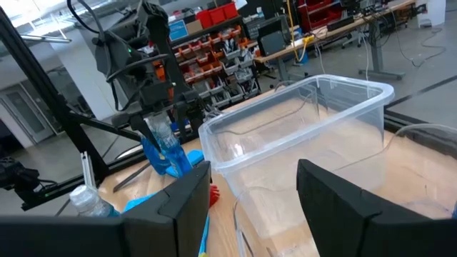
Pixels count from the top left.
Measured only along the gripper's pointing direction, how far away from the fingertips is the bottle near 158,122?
348 mm or so.
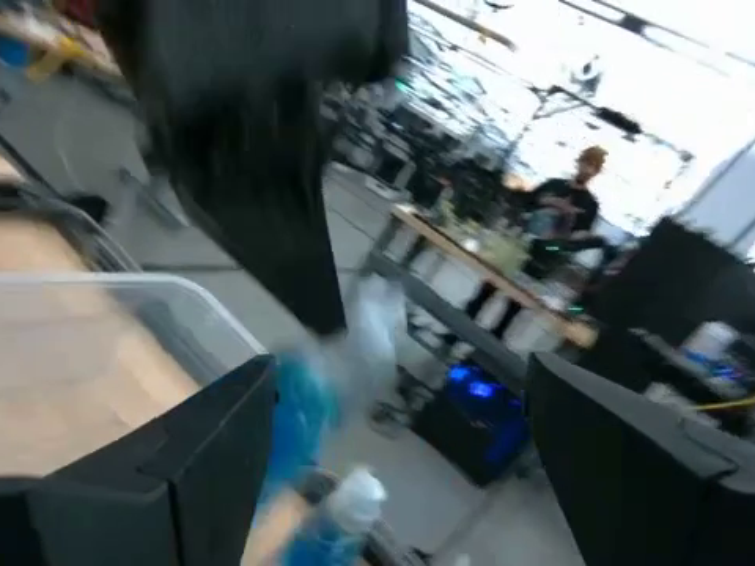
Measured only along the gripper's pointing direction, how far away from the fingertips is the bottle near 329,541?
144 mm or so.
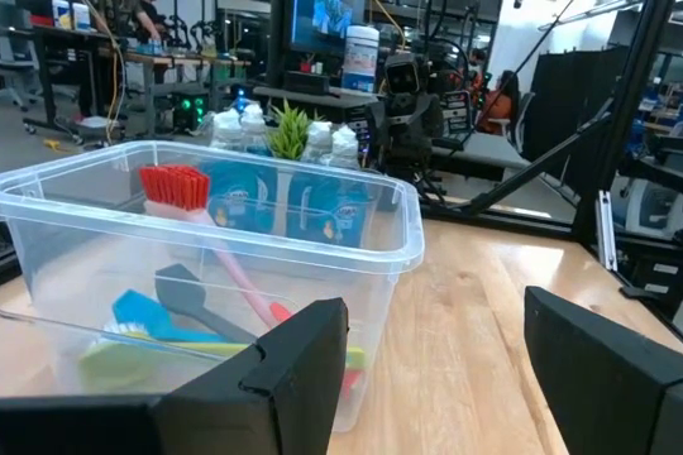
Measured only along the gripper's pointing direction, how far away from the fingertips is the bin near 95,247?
110 mm or so.
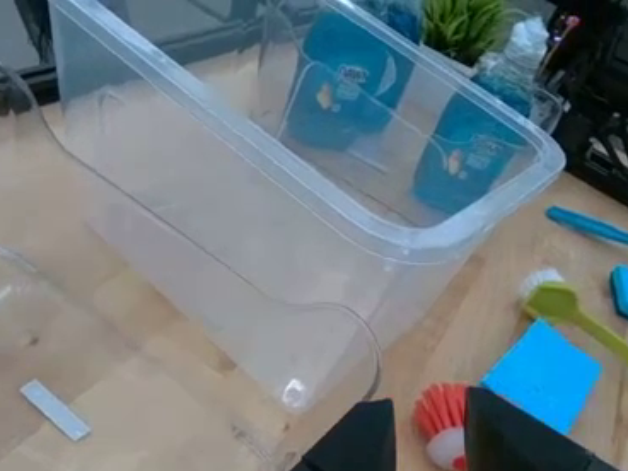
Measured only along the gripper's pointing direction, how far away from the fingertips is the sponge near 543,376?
250 mm or so.
